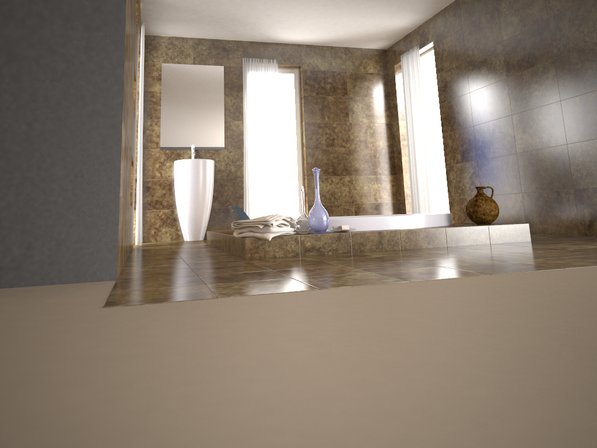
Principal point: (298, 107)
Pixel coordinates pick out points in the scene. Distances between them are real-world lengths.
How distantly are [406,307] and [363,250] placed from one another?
6.14 ft

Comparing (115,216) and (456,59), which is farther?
(456,59)

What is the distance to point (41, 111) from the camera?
7.24 feet

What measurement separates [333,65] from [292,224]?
3.78 m

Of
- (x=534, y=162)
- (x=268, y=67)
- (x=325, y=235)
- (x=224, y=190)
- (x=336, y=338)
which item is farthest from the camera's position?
(x=268, y=67)

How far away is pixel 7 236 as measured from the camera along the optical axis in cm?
207

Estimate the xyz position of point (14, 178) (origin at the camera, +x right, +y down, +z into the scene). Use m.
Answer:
(-1.19, 0.30, 2.12)

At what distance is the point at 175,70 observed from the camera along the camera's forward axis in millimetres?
6265

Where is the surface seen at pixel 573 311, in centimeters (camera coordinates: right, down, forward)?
(64, 47, 117)

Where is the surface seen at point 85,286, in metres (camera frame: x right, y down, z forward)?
(-0.84, 0.70, 1.99)

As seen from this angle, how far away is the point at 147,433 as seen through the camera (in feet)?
1.95

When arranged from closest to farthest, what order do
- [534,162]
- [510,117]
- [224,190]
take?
[534,162], [510,117], [224,190]

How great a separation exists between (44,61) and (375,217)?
218 centimetres

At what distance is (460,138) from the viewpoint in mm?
5436

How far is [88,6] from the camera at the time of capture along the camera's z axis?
236 centimetres

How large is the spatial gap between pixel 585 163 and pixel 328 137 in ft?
10.9

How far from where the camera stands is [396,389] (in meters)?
0.71

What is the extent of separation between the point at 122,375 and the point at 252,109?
5.60 m

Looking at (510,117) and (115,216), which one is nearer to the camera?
(115,216)

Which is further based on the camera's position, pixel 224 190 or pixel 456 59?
pixel 224 190

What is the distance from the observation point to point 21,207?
2106 mm

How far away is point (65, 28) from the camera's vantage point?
7.57 feet

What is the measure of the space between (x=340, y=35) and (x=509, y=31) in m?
2.34
